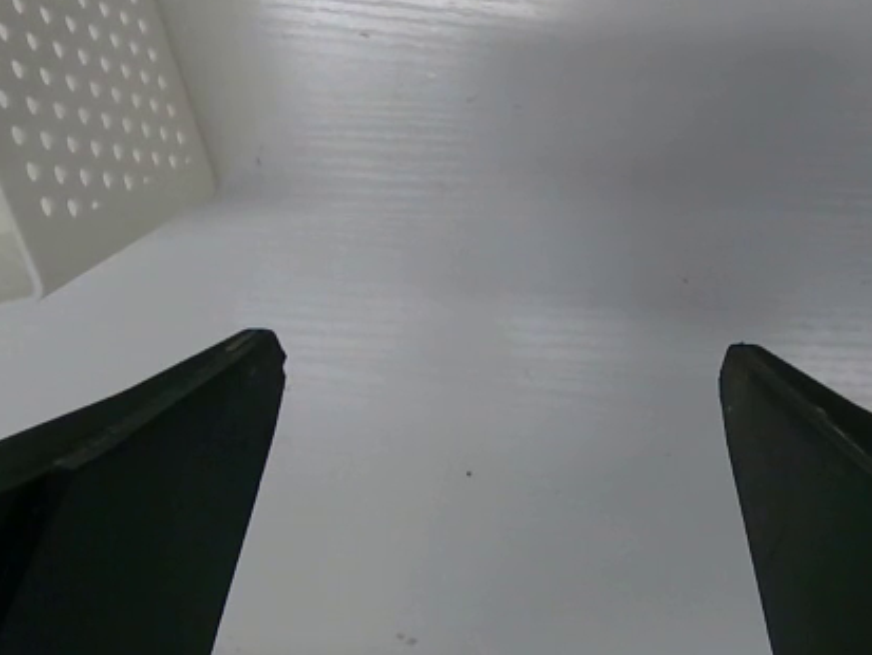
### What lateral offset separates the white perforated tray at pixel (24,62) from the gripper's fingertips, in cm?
left by 12 centimetres

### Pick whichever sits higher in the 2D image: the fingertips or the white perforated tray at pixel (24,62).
the white perforated tray at pixel (24,62)

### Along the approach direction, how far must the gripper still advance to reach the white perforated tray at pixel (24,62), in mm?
86 millimetres

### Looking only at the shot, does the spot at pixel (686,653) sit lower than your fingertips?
yes

